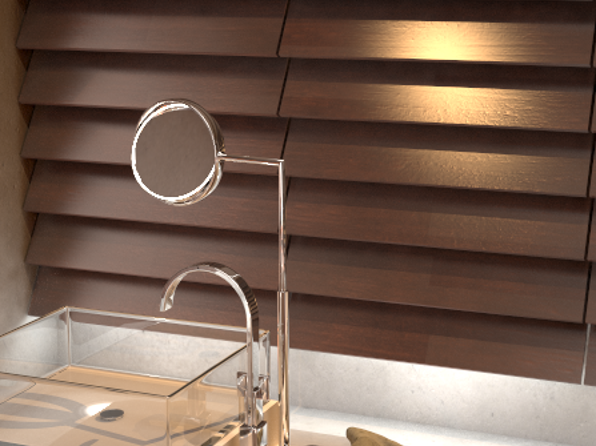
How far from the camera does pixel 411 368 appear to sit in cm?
390

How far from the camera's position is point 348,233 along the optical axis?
3.71 metres

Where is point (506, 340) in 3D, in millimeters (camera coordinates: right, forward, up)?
(637, 3615, -358)

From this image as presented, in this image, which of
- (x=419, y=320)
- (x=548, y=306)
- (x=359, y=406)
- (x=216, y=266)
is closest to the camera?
(x=216, y=266)

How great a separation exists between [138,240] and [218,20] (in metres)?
0.82

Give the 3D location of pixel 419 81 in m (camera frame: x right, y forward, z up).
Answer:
(0.37, 3.57, 0.43)

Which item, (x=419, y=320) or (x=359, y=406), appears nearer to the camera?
(x=419, y=320)

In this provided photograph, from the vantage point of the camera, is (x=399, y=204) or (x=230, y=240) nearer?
(x=399, y=204)

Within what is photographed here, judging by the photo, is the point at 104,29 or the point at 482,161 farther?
the point at 104,29

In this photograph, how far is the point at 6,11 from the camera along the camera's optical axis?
13.2ft

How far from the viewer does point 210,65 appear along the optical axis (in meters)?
3.87

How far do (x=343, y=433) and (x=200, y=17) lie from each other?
56.0 inches

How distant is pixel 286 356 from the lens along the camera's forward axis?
198cm

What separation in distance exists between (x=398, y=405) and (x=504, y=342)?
511mm

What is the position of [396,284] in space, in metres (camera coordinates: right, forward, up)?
(0.31, 3.70, -0.19)

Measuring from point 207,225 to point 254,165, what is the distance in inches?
10.5

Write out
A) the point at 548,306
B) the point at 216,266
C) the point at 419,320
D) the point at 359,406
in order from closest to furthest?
the point at 216,266 < the point at 548,306 < the point at 419,320 < the point at 359,406

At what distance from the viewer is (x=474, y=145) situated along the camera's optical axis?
3.54 meters

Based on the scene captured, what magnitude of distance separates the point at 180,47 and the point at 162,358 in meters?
1.89

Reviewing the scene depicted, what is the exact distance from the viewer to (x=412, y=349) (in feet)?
12.2

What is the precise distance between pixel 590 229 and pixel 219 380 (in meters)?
1.96

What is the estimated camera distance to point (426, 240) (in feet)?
11.8

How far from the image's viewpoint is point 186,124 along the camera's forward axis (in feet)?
6.67
